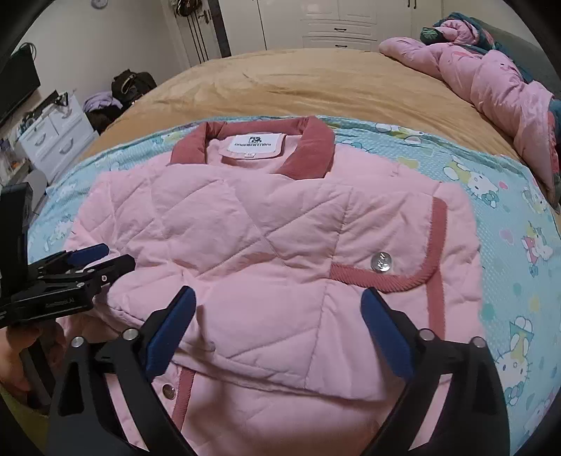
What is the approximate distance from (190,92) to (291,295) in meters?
0.796

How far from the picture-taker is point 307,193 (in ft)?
0.491

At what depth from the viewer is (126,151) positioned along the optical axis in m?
0.402

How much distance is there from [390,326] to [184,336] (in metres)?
0.111

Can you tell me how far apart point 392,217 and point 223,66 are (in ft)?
3.934

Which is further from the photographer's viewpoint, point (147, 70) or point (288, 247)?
point (147, 70)

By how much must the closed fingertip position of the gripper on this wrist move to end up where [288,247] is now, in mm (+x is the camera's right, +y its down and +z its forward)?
(5, -26, 5)

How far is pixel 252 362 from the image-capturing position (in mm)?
101

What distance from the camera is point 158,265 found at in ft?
0.496

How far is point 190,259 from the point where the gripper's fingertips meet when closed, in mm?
70

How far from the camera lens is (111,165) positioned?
0.380m

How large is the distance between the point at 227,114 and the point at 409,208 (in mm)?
411

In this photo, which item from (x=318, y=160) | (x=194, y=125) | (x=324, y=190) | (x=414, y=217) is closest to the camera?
(x=414, y=217)

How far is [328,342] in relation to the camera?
0.330 feet

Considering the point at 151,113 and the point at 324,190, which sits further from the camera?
the point at 151,113

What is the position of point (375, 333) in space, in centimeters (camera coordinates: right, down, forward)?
(4.6, 4.9, 8.7)

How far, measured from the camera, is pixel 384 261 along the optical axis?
4.70 inches

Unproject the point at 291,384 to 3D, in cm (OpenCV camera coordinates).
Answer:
(0.7, 8.6, 9.8)

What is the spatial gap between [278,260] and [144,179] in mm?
184

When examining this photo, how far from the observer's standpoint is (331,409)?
0.104 m

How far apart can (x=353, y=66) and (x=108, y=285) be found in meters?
0.996

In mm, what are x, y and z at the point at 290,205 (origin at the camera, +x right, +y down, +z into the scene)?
(8, -17, 145)

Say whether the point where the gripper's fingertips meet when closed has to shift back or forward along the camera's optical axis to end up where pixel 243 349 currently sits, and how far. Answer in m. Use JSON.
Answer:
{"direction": "back", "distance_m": 0.026}

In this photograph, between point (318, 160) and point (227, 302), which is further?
point (318, 160)

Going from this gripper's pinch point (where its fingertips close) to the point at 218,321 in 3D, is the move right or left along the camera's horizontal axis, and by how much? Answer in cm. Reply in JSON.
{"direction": "left", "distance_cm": 3.5}

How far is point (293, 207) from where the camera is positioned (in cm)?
14.5

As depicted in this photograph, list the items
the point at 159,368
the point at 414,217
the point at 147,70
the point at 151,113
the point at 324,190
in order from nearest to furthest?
the point at 159,368, the point at 414,217, the point at 324,190, the point at 151,113, the point at 147,70
